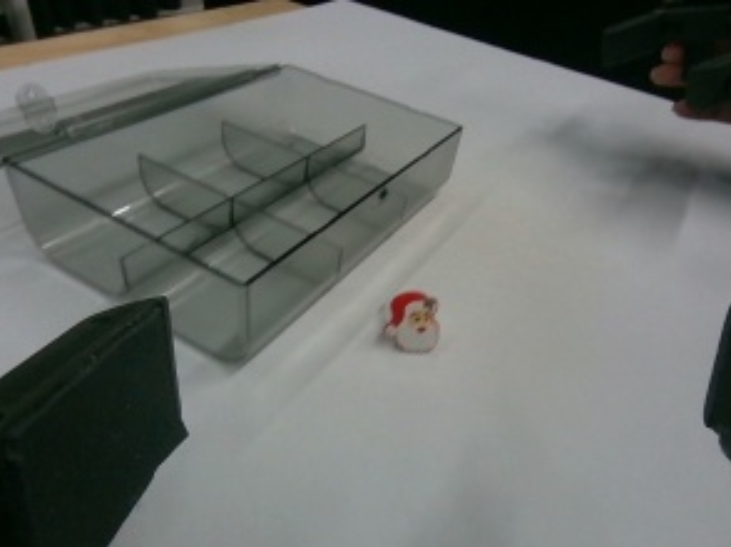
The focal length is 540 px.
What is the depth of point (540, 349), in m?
0.243
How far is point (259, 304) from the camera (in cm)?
19.0
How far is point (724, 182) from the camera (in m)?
0.415
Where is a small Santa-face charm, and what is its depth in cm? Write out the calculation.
Position in the image: (411, 329)
Edges: (389, 321), (436, 321)
Apparent size = 436 - 389 = 47 px
Physical size ≈ 2.0 cm
Depth = focal length × physical size / apparent size = 540 × 2.0 / 47 = 23.0 cm
